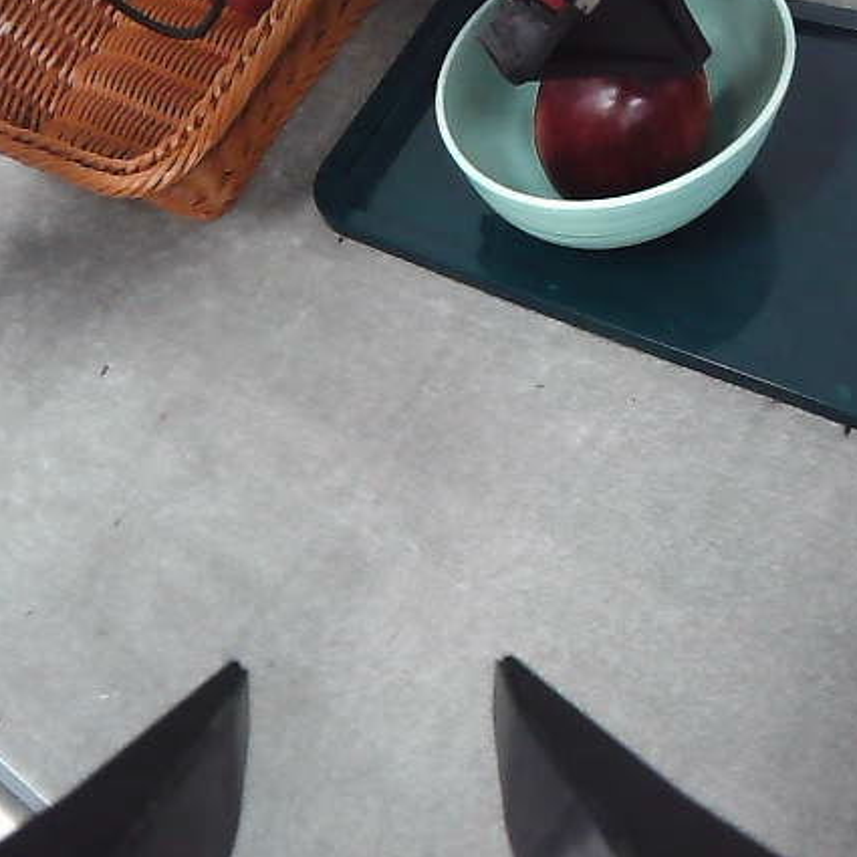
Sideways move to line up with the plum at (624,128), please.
Right by 3.5in
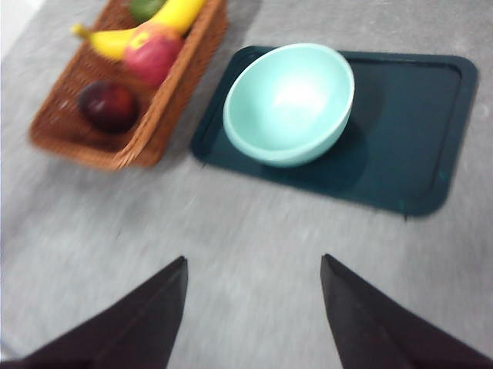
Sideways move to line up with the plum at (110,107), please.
Left by 6.8in
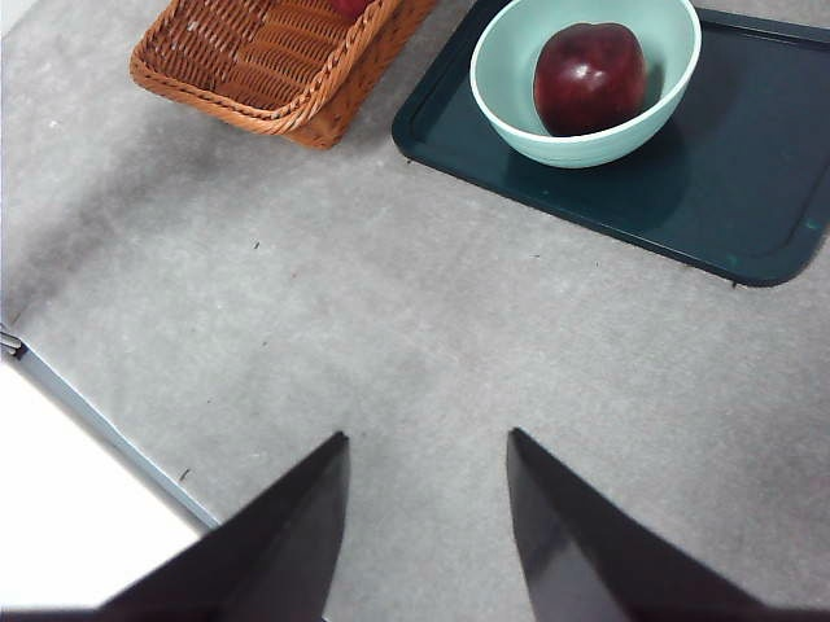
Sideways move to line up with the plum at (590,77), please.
Right by 3.5in
